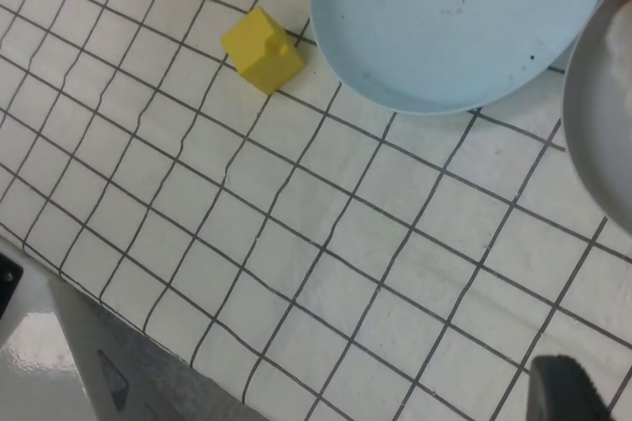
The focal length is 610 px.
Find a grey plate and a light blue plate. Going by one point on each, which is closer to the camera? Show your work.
Grey plate: at (604, 152), depth ≈ 33.6 cm
Light blue plate: at (433, 56), depth ≈ 38.9 cm
Comparison: 33.6 < 38.9
Closer to the camera: grey plate
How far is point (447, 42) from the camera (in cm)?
38.7
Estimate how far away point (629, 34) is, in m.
0.334
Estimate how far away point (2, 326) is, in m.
0.492
